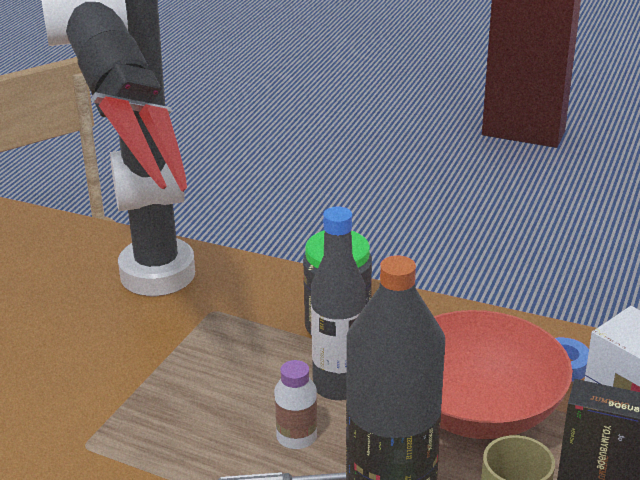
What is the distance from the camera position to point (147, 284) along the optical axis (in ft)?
4.688

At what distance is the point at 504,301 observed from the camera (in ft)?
9.939

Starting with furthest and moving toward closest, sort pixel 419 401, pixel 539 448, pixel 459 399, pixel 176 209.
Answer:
1. pixel 176 209
2. pixel 459 399
3. pixel 539 448
4. pixel 419 401

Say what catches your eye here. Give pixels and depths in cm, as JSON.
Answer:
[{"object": "bowl", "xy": [499, 374], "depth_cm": 128.8}]

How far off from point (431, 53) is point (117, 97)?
3.497m

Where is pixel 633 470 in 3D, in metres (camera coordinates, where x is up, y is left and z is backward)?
(-0.208, -0.283, -1.002)

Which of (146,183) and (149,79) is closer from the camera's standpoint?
(149,79)

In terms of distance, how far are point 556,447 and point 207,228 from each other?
7.420 feet

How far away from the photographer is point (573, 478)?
40.59 inches

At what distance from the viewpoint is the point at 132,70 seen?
1079 mm

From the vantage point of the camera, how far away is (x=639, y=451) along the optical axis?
3.242 ft

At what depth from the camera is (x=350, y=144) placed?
149.93 inches

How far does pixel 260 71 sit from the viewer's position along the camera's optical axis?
14.197 feet

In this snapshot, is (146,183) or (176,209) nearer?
(146,183)

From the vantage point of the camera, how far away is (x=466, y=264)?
3.183 m

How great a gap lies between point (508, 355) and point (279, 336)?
28.0 cm

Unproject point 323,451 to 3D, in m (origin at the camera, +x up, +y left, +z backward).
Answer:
(-0.228, -0.004, -1.197)

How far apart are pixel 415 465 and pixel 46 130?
5.154ft
